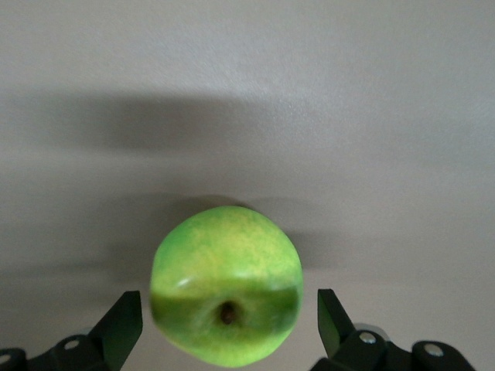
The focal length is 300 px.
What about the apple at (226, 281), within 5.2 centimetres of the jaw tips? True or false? True.
